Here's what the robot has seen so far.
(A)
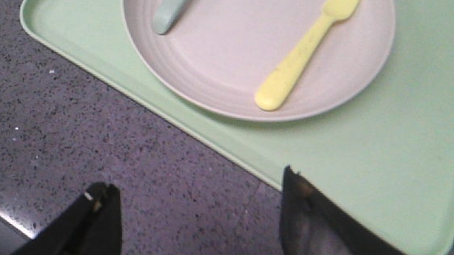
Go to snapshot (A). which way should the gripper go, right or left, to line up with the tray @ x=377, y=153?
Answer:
right
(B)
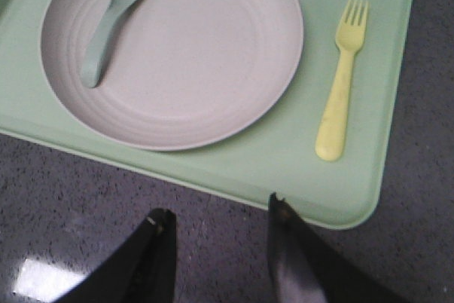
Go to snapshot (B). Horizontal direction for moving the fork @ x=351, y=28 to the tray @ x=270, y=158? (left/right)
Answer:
left
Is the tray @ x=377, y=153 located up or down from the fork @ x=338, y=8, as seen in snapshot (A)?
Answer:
down
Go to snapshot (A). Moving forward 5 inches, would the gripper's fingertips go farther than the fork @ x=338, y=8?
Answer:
no
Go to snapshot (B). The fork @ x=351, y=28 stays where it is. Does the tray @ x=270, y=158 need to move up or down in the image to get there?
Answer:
up
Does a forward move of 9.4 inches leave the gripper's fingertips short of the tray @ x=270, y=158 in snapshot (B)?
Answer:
no
